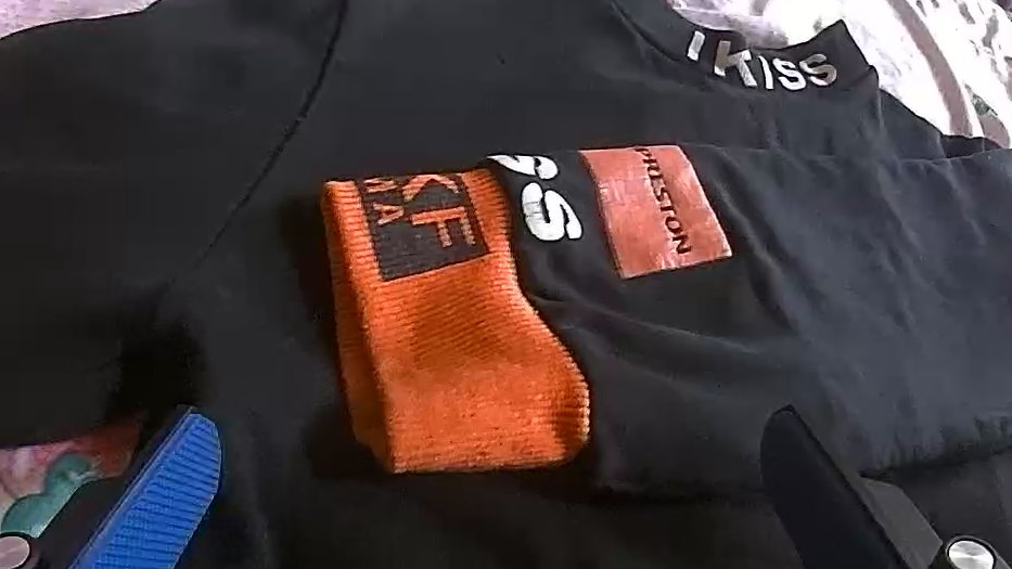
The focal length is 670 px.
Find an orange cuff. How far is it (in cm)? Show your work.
Location: (450, 350)
Edges: (337, 334), (541, 315)
Apparent span = √((541 − 337)² + (334 − 315)²) = 205 px
Actual span ≈ 5.2 cm
Distance from the camera = focal length × actual span / apparent span = 670 × 5.2 / 205 = 17.0 cm
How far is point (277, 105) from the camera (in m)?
0.193
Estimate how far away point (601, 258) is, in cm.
19.6
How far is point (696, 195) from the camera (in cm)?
21.7
